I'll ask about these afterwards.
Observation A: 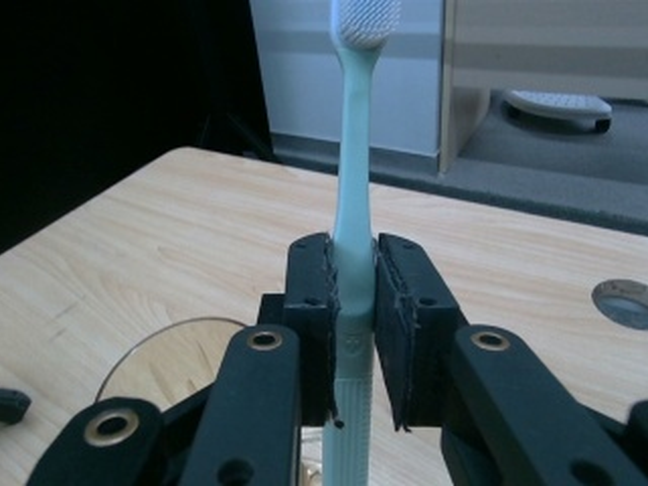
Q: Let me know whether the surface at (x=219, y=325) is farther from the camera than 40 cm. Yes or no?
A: no
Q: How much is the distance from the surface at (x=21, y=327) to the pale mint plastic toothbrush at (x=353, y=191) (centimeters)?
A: Roughly 38.7 cm in a straight line.
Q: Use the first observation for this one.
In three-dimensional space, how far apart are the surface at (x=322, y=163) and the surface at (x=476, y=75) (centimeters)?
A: roughly 64.4 cm
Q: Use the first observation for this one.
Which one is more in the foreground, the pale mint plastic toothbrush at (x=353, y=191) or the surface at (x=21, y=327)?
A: It's the pale mint plastic toothbrush at (x=353, y=191).
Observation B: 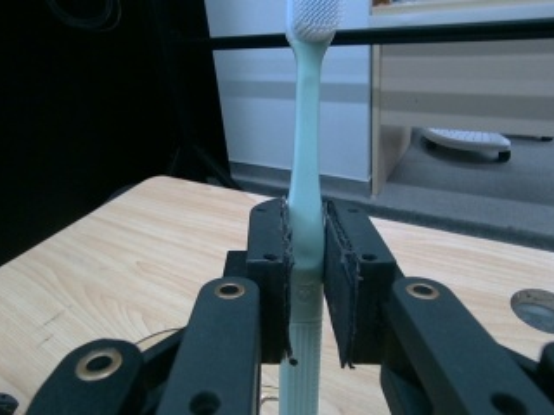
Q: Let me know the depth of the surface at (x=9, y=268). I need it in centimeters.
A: I'd estimate 45.0 cm.
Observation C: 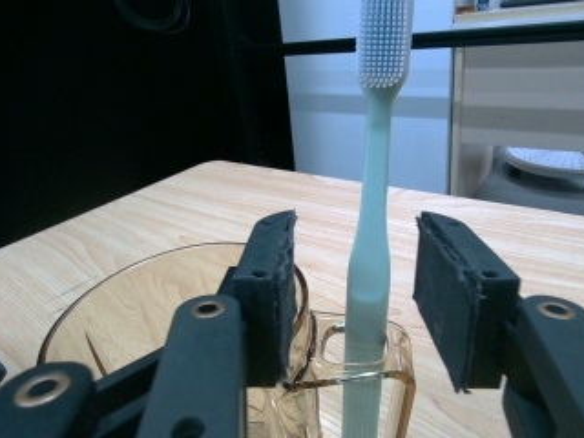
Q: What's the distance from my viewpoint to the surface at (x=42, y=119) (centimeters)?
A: Its depth is about 115.2 cm.
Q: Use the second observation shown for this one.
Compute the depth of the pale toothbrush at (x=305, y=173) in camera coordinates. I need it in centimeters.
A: Somewhere near 10.3 cm.
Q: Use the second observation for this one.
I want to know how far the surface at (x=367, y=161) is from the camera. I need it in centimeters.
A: 154.5 cm, roughly.
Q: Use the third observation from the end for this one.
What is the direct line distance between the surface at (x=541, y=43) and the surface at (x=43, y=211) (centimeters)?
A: That's roughly 149.0 cm.
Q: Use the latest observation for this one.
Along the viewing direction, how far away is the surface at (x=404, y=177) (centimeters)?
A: It's 153.0 cm away.
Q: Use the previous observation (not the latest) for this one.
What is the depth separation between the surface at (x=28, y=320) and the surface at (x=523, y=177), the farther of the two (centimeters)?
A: 121.3 cm more distance.
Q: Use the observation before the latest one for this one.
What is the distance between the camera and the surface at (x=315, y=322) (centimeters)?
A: Approximately 10.4 cm.
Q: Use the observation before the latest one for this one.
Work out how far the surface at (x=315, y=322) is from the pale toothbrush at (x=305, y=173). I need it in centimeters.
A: Close to 4.1 cm.
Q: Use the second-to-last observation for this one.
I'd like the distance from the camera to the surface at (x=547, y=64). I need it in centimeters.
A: Close to 111.8 cm.
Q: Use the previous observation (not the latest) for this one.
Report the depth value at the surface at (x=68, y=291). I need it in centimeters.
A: Estimated at 40.4 cm.
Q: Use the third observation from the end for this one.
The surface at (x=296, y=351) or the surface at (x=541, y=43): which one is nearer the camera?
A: The surface at (x=296, y=351), it seems.
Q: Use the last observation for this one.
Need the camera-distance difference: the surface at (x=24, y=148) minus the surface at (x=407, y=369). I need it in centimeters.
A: I'd say 104.0 cm.
